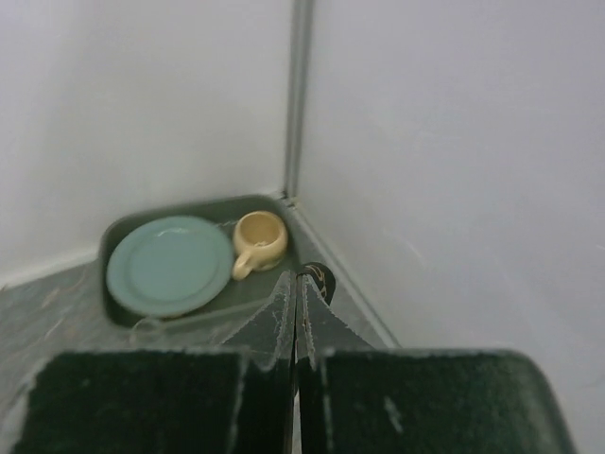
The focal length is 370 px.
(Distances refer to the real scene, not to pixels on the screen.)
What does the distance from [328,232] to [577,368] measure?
48.8 centimetres

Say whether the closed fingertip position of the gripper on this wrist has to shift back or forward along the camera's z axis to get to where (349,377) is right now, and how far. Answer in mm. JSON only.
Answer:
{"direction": "back", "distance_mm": 116}

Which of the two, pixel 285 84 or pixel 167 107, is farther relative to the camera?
pixel 285 84

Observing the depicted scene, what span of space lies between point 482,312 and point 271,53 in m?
0.532

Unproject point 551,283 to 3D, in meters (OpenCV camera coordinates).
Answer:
(0.263, 0.058, 0.383)

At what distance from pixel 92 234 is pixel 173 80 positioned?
1.113 feet

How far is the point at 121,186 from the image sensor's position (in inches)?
26.60

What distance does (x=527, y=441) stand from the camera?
2.9 centimetres

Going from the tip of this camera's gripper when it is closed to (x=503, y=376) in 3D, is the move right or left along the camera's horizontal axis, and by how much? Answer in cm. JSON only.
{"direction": "right", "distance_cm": 2.0}

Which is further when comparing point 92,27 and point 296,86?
point 296,86

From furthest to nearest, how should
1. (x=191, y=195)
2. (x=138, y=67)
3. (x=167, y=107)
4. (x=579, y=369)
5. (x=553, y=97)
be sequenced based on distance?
1. (x=191, y=195)
2. (x=167, y=107)
3. (x=138, y=67)
4. (x=579, y=369)
5. (x=553, y=97)

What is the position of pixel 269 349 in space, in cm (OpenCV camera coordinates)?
(-0.6, 2.5, 7.6)

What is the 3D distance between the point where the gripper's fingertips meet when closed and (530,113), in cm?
32.4

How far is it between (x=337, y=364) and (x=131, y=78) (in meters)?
0.635

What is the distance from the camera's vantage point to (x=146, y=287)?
643 millimetres

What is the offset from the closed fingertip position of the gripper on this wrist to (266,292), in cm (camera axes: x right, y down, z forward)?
(-6.2, 9.9, 53.3)

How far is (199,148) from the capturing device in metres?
0.706

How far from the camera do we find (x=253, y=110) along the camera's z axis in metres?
0.706

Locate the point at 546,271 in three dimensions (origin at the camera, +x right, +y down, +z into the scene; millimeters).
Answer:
(259, 46, 385)

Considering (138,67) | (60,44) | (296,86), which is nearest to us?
(60,44)

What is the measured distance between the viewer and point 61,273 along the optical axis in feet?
2.276

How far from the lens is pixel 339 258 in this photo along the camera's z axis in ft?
2.510

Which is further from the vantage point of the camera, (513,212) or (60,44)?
(60,44)

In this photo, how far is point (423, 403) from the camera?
0.031 m

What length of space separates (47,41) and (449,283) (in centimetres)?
63.0

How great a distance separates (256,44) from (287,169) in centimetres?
29.2

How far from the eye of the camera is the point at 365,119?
56.7 centimetres
